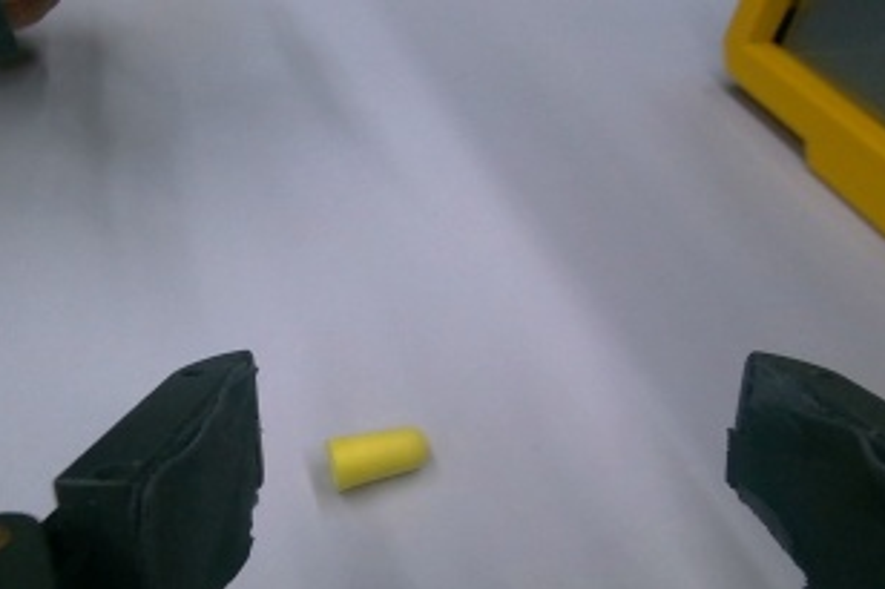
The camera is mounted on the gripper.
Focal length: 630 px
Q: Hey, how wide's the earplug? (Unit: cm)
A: 1.1 cm
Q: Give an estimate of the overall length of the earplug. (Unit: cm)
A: 2.5 cm
